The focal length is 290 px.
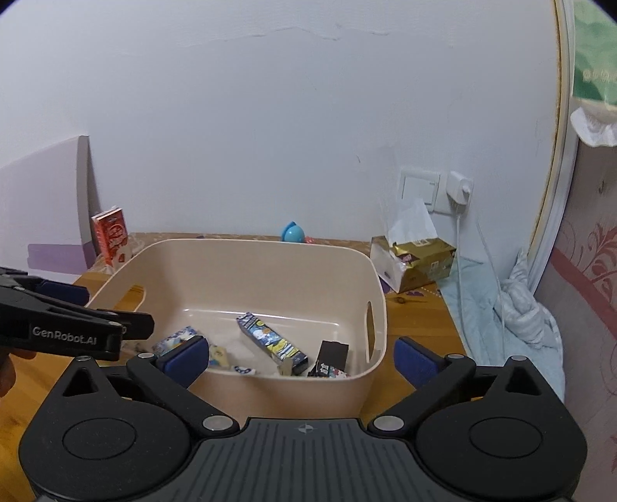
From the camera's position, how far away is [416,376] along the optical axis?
105mm

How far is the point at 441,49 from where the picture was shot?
1.408 feet

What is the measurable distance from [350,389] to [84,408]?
179mm

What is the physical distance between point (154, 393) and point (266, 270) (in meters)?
0.31

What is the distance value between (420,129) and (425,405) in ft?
1.88

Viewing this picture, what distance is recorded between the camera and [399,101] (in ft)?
1.63

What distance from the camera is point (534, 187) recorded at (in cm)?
52.9

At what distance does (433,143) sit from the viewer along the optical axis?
528 millimetres

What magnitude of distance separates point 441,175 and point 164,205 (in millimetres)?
641

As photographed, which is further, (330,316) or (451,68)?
(451,68)

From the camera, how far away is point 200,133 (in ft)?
1.83

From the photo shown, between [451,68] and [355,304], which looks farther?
[451,68]

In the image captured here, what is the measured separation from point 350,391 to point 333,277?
187 mm

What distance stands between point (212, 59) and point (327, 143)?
1.006 ft

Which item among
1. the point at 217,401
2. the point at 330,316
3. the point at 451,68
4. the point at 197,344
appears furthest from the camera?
the point at 451,68

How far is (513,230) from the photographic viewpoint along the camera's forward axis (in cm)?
58.8

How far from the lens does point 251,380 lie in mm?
183

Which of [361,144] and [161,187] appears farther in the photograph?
[161,187]

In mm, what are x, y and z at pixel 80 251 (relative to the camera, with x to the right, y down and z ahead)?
(-613, -10, 605)

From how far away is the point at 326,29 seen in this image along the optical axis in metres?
0.44

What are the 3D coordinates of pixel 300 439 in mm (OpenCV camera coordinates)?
(-2, 38, 50)

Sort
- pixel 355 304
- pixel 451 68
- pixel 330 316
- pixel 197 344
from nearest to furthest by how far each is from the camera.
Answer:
pixel 197 344 < pixel 355 304 < pixel 330 316 < pixel 451 68

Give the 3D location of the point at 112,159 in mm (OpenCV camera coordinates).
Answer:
(-499, -246, 595)
